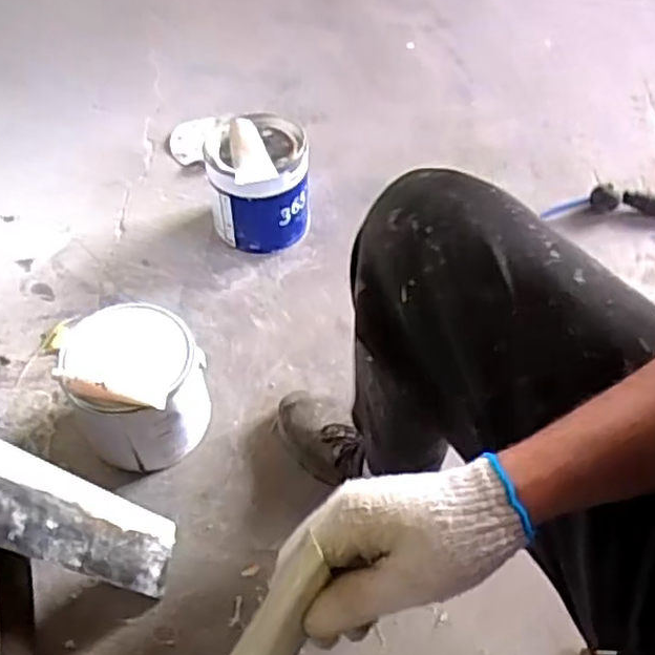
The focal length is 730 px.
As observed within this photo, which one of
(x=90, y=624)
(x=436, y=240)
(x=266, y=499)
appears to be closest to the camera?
(x=436, y=240)

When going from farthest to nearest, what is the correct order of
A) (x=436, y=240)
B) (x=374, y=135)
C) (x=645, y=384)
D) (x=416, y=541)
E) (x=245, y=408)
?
1. (x=374, y=135)
2. (x=245, y=408)
3. (x=436, y=240)
4. (x=645, y=384)
5. (x=416, y=541)

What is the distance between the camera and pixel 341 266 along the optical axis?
3.748 ft

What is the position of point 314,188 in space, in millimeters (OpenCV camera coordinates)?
(-23, -242, 1292)

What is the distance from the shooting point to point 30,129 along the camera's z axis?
1.424m

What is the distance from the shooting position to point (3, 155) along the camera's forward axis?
1404 millimetres

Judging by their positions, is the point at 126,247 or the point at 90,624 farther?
the point at 126,247

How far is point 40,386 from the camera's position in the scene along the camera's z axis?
3.329 feet

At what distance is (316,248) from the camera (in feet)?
3.878

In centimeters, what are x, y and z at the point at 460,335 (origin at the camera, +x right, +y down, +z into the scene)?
(8.7, 0.5, 47.7)

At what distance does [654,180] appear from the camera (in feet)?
4.187

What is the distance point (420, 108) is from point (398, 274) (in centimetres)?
98.8

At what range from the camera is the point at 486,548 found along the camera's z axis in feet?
1.170

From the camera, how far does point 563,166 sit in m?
1.288

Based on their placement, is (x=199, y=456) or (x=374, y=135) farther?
(x=374, y=135)

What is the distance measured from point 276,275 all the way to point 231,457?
1.073 ft

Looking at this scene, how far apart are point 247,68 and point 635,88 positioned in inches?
31.00

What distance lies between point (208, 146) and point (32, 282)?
13.44 inches

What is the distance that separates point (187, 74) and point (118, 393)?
2.969 feet

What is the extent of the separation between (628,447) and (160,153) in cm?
111.8

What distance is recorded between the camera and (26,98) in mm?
1449

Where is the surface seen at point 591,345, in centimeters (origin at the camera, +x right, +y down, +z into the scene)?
(16.6, 1.2, 45.9)
